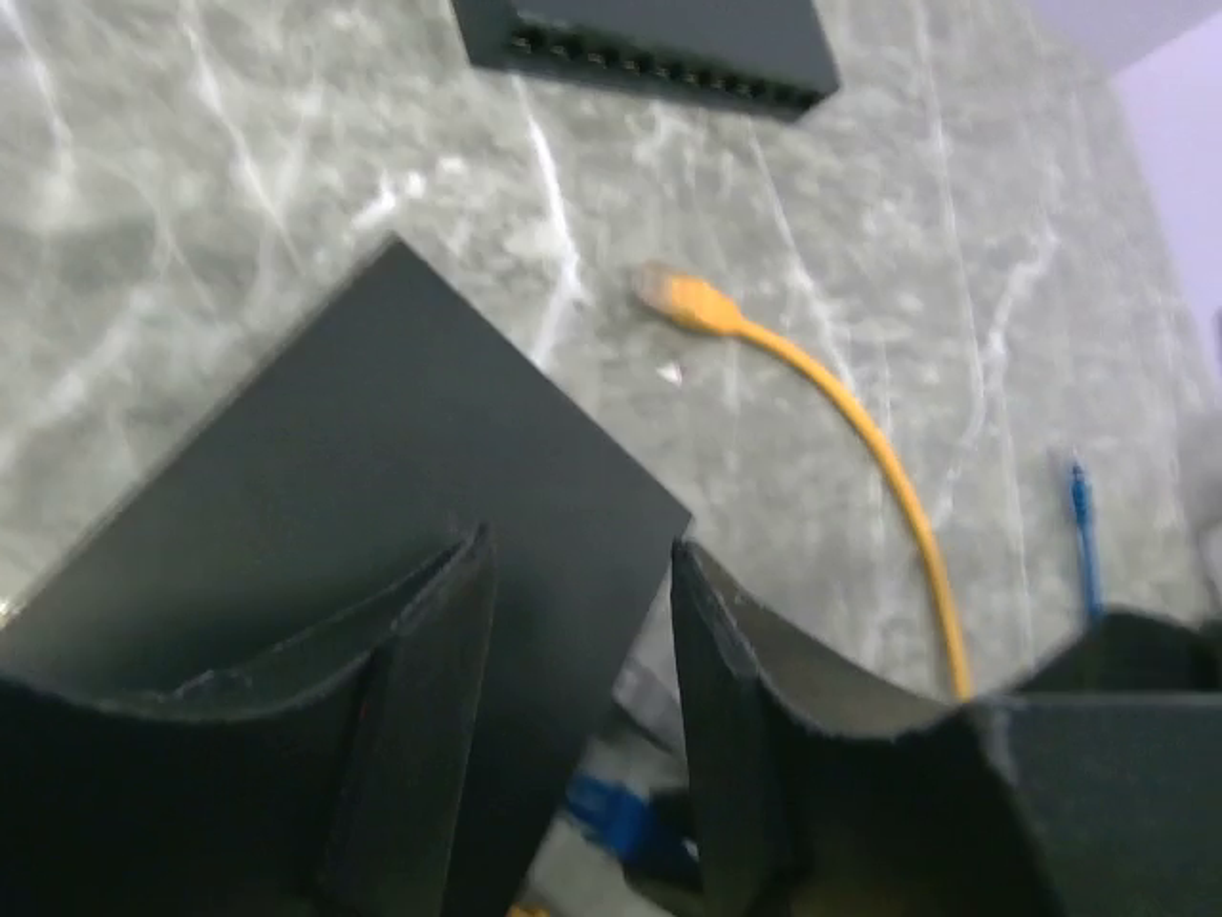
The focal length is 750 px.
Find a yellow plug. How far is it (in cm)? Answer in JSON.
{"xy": [680, 297], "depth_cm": 23.6}
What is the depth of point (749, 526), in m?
0.239
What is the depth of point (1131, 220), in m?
0.576
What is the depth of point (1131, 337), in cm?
50.9
